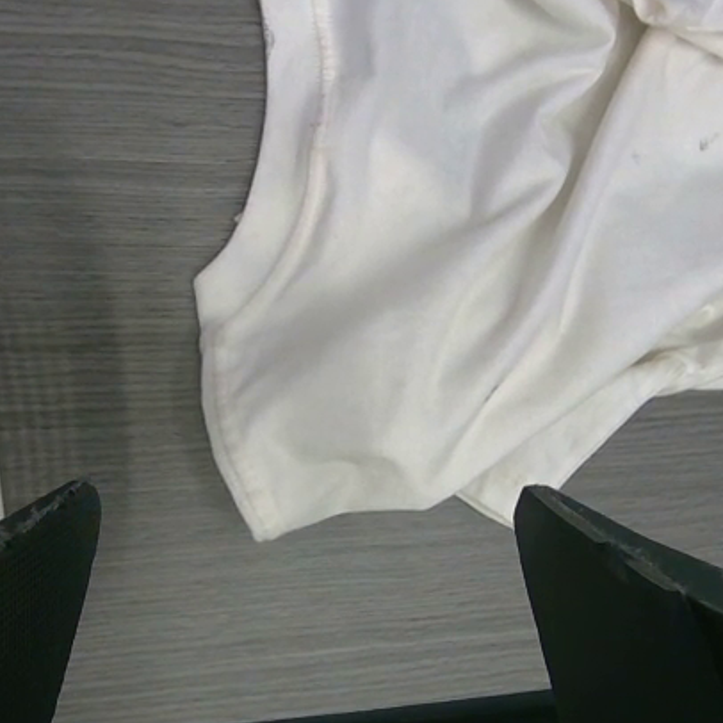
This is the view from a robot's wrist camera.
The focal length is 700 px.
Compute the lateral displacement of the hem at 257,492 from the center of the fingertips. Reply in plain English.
The off-center distance of the hem at 257,492 from the gripper centerline is 0.9 in left.
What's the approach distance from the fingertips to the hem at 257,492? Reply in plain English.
In the pointing direction, the distance still to close between the jaws and the hem at 257,492 is 2.5 in.
